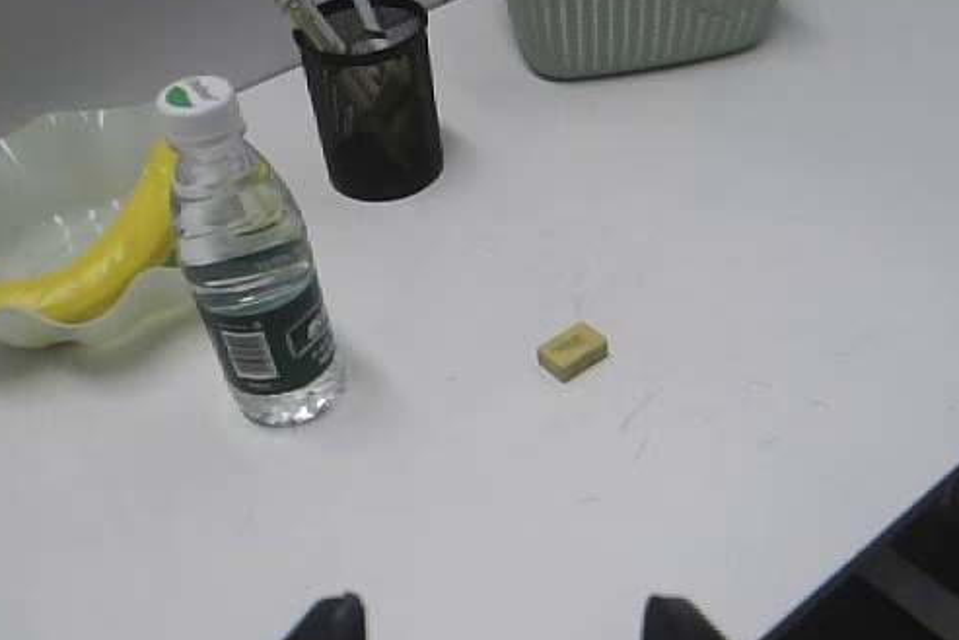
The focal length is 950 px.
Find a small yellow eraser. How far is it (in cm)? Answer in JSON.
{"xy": [578, 347], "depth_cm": 49.4}
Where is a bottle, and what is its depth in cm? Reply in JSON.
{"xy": [240, 238], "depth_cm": 41.0}
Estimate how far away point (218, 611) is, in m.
0.41
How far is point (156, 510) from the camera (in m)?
0.46
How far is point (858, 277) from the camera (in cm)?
52.9
